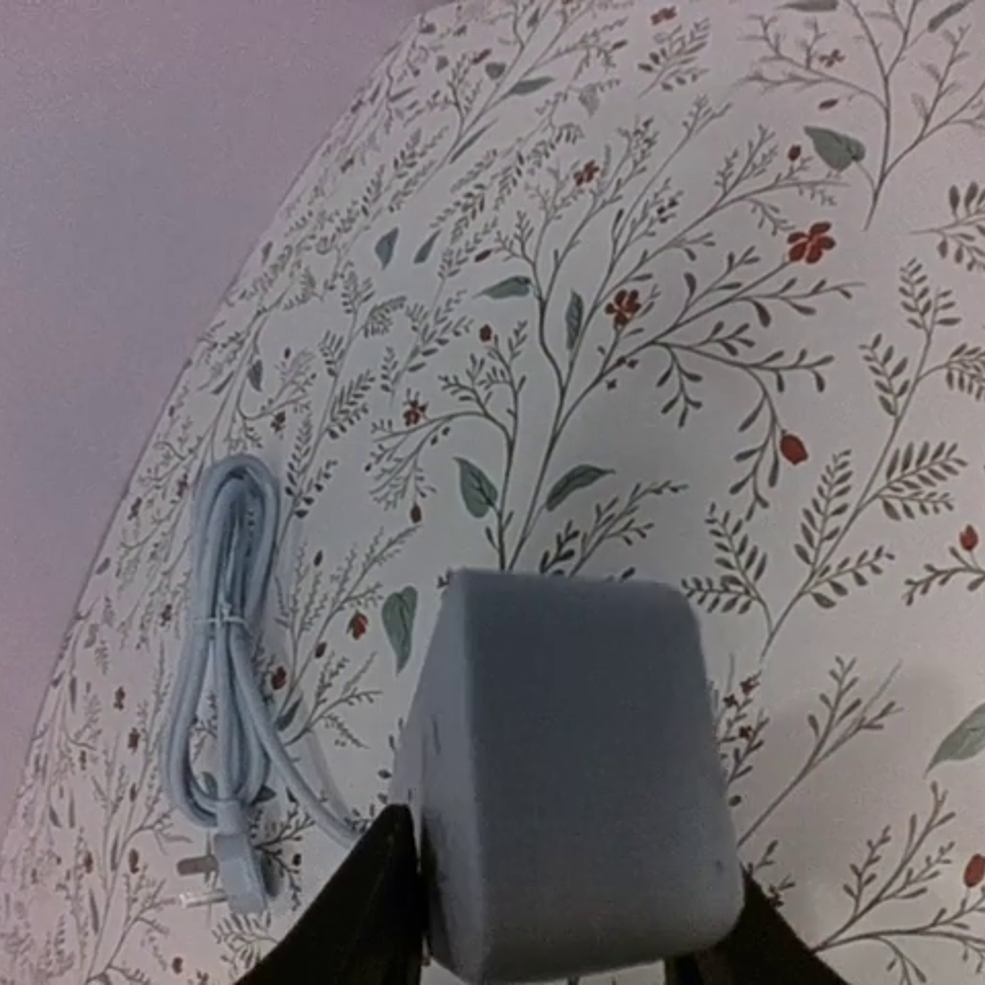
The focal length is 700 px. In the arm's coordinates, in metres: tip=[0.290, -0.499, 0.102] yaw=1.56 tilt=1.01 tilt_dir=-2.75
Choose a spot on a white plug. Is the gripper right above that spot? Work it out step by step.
White plug: pixel (559, 780)
Going straight down, the gripper lands at: (741, 819)
Offset right in the picture ≈ 0.020 m, after correcting for the viewing angle (in raw pixels, the point is left of the landing spot)
Offset up in the picture ≈ 0.008 m
Picture right, in the arm's axes = (cos(yaw), sin(yaw)) = (cos(1.56), sin(1.56)) = (0.011, 1.000)
Picture up, in the arm's axes = (-sin(yaw), cos(yaw)) = (-1.000, 0.011)
Move = offset right × picture right + offset up × picture up = 0.020 × (0.011, 1.000) + 0.008 × (-1.000, 0.011) = (-0.008, 0.020) m
New position = tip + move = (0.290, -0.499) + (-0.008, 0.020) = (0.282, -0.479) m
Length of the move = √((-0.008)² + 0.020²) = 0.022 m
Lined up (within 0.02 m)? 0.022 ≥ 0.02, so no
